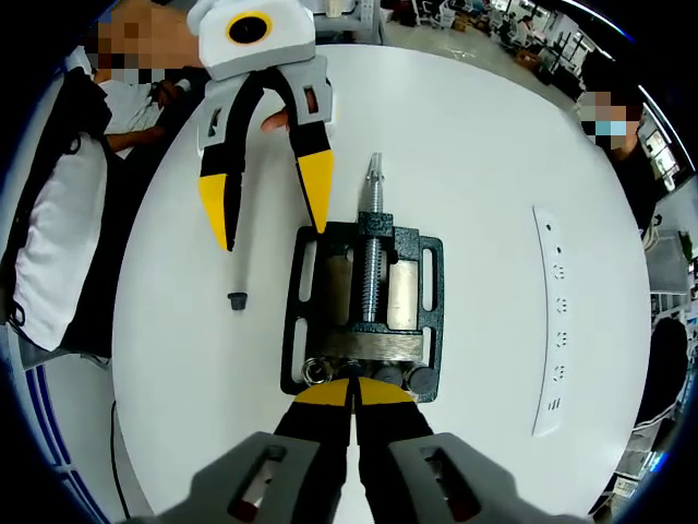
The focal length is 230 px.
Measured from the camera, the spot at pixel (262, 426) is 6.7in away.
In camera coordinates, the spot at pixel (413, 82) has a depth of 11.6in.
By my estimate, the spot at pixel (180, 402) is 6.7in from the camera.
The 3D distance between the spot at pixel (262, 426) and the spot at pixel (180, 402) comes to 4.1in.
